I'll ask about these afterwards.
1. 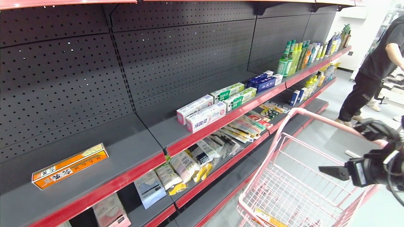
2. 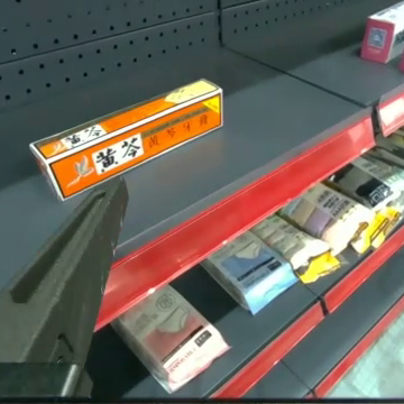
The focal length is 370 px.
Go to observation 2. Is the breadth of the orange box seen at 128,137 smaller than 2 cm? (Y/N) N
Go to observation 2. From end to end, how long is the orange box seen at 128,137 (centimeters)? 18.8 cm
